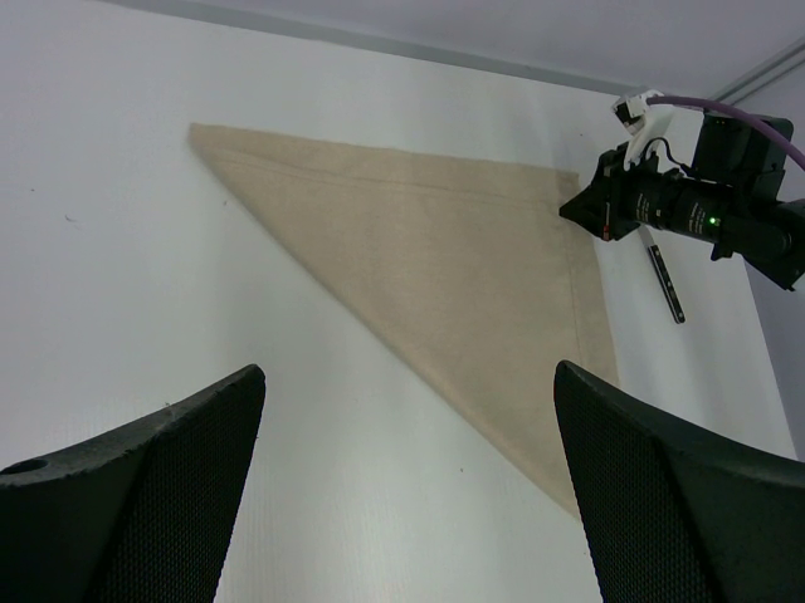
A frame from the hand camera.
**Question:** Approach-axis distance from fingertips to the tan cloth napkin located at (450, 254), please.
**Answer:** roughly 12.8 in

**Question:** Tell me which way, left or right, the TCP should go for the tan cloth napkin.
**Answer:** right

